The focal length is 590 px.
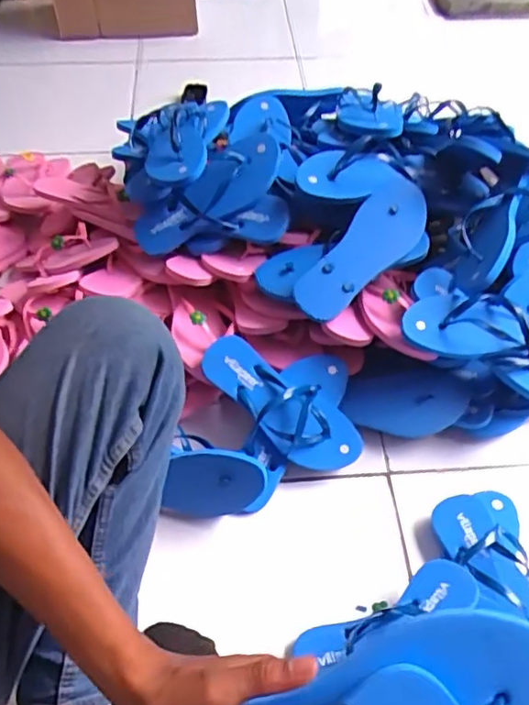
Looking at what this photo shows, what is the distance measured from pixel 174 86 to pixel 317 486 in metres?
1.193

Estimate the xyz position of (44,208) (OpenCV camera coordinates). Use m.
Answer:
(-0.361, -0.233, 1.002)

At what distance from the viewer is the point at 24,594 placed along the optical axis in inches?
14.65

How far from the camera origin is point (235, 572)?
828mm

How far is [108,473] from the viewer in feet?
1.471

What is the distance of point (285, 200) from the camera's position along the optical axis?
0.854m

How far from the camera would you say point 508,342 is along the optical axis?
0.741 metres

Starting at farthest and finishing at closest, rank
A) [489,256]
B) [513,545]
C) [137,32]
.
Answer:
[137,32]
[489,256]
[513,545]

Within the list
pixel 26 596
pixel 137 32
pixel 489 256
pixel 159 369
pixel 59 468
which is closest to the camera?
pixel 26 596

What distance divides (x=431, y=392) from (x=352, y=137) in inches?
15.09

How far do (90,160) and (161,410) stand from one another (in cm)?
83.8

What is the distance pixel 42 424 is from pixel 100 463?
5.1 centimetres

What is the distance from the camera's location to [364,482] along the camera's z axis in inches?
31.17

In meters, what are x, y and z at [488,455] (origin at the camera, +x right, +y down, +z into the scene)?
(0.320, 0.147, 0.826)

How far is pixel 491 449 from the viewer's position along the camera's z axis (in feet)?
2.728

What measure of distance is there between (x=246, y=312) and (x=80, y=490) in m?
0.453

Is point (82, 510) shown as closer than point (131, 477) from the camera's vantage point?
Yes

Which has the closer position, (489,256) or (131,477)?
(131,477)

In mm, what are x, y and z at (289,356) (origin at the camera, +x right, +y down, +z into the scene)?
(35, 6, 832)

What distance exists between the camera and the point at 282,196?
858mm

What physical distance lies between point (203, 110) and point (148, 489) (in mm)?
628

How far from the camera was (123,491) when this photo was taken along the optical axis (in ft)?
1.587

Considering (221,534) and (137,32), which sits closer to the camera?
(221,534)
